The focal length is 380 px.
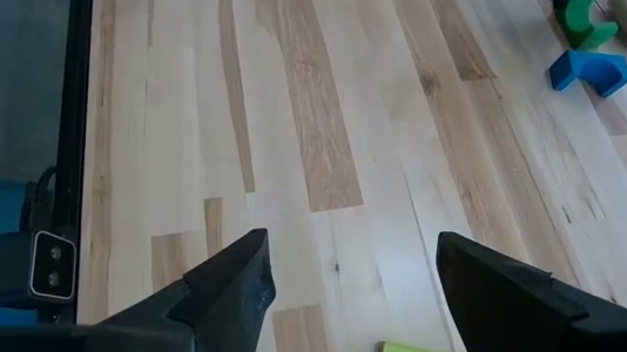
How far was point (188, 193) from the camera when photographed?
0.323 m

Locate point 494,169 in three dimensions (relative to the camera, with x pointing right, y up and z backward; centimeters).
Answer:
(16.8, 0.6, -34.9)

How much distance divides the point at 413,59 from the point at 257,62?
0.527 feet

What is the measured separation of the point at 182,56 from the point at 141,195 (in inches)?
5.77

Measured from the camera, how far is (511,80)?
393 mm

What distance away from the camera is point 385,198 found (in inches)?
13.04

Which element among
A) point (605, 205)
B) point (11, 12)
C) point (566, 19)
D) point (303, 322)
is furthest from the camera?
point (11, 12)

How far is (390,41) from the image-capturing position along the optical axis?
0.403 meters

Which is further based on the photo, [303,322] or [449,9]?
[449,9]

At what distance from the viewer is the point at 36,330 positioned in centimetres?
3.6

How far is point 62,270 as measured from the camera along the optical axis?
10.54 inches

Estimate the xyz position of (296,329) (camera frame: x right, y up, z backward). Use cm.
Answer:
(-1.3, -11.5, -28.5)

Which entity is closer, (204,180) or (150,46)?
(204,180)

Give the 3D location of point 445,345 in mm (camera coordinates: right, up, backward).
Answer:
(101, -129, -286)

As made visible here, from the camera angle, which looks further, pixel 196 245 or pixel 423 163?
pixel 423 163

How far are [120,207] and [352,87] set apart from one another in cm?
23.5

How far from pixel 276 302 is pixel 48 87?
0.291 metres

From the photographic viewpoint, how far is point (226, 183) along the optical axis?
328 millimetres

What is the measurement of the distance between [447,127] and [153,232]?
280mm

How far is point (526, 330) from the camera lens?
0.066 m

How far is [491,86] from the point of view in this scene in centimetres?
38.8

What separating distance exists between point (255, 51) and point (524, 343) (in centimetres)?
36.9

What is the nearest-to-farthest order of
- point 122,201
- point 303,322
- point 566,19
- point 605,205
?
point 303,322 → point 122,201 → point 605,205 → point 566,19
